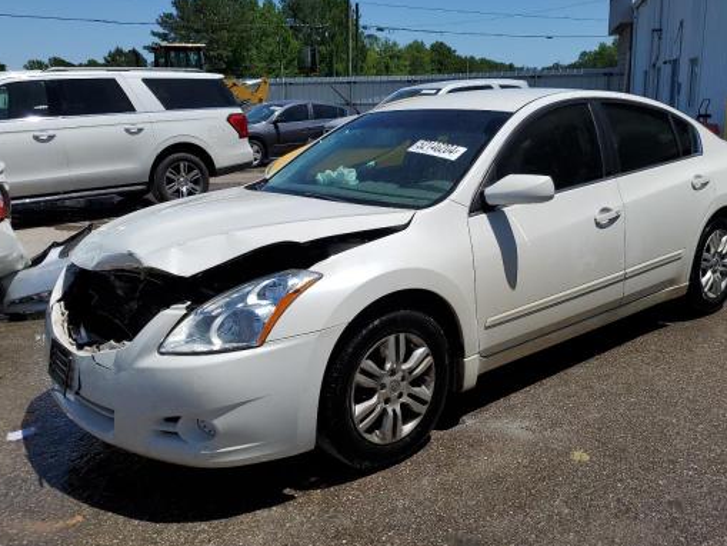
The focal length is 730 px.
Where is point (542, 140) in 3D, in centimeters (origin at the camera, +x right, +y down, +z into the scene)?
(96, -71, 386)

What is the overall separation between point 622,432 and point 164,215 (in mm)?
2451

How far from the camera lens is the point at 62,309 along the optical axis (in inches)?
134

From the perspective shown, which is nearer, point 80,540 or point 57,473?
point 80,540

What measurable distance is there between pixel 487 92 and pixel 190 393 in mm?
2689

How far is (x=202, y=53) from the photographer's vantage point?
3150cm

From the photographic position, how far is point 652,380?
4076mm

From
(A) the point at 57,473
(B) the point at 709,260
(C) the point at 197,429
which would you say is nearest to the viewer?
(C) the point at 197,429

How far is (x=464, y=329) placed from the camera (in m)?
3.36

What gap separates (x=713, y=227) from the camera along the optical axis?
4889 mm

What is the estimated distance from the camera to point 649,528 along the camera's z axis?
2729mm

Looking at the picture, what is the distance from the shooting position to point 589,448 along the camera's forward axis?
3350mm

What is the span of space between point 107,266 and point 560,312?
7.37ft

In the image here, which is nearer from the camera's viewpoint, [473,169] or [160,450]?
[160,450]

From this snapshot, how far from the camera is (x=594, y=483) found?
304 centimetres

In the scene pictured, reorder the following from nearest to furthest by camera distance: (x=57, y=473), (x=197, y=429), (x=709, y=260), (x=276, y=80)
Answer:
(x=197, y=429), (x=57, y=473), (x=709, y=260), (x=276, y=80)

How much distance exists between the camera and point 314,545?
8.89 ft

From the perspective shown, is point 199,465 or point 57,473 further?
point 57,473

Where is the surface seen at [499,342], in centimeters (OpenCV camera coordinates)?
(66, 34, 355)

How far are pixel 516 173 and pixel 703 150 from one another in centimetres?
200

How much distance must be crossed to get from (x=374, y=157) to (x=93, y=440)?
204 centimetres

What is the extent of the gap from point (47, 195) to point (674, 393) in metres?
7.60

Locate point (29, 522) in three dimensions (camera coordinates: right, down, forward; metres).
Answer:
(-1.30, 0.97, 2.93)
